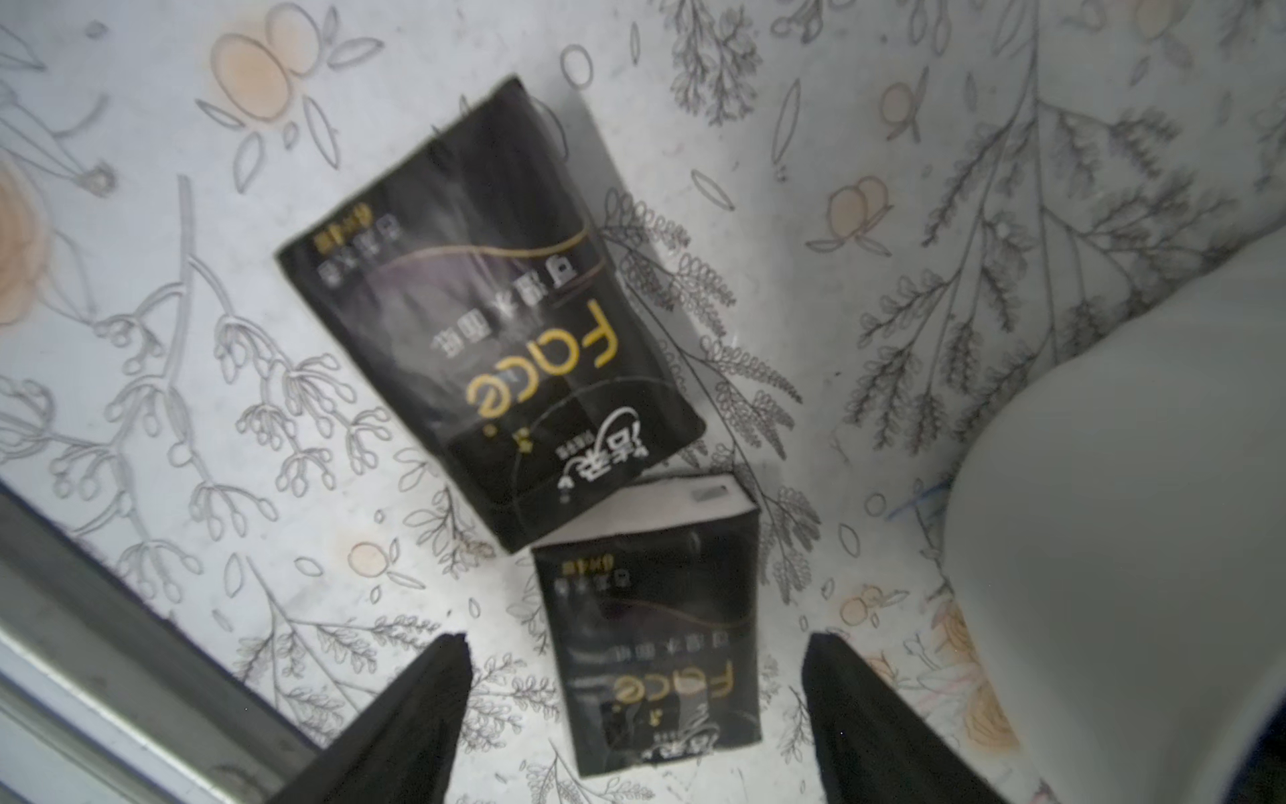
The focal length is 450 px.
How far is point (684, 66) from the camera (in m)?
0.085
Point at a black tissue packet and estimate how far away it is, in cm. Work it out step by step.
Pixel: (453, 272)
Opposite edges: (396, 412), (608, 254)
Size in the image = √((608 − 396)² + (412 − 254)²) = 264 px
True size ≈ 4.3 cm
Distance = focal length × true size / size in the image = 450 × 4.3 / 264 = 7.3 cm
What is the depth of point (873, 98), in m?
0.089
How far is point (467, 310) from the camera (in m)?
0.071
